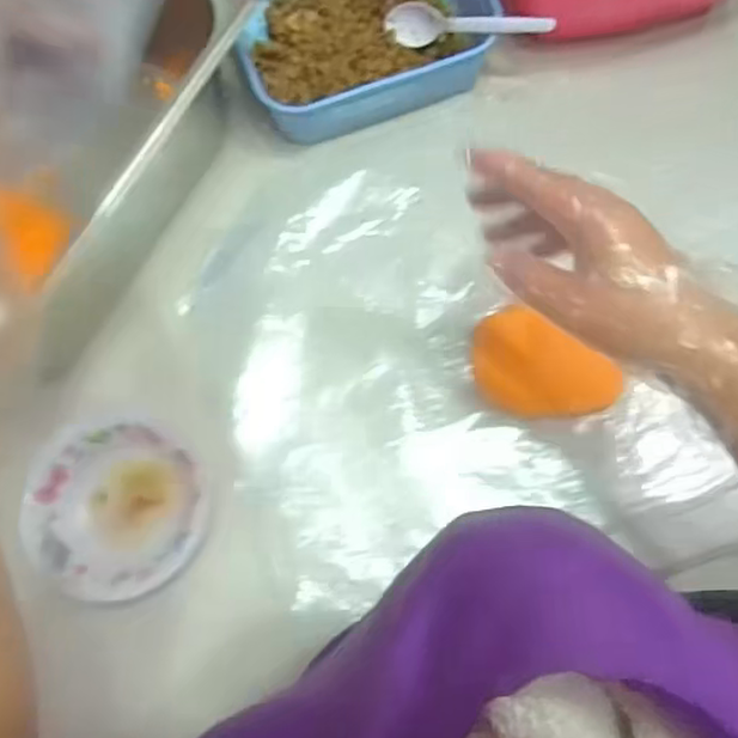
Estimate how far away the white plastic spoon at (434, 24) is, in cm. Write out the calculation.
Edges: (383, 24), (556, 24)
Actual span parallel to the image plane ≈ 13.3 cm
Span in the image = 556 - 383 = 173 px
Focal length ≈ 790 px
Distance = focal length · actual span / span in the image = 790 · 13.3 / 173 = 60.7 cm
